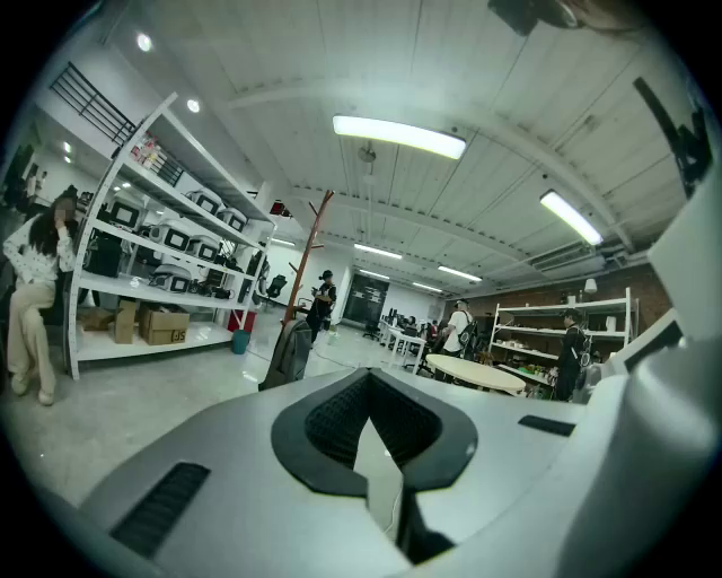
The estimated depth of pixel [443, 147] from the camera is 1.14 m.
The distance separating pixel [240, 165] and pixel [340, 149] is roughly 1.62 m.
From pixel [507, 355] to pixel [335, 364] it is 3.83 m.
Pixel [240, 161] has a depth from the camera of 1.95 m.
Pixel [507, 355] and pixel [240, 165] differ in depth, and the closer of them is pixel [240, 165].
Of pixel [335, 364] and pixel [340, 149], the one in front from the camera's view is pixel [340, 149].
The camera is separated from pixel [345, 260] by 5.50 m.
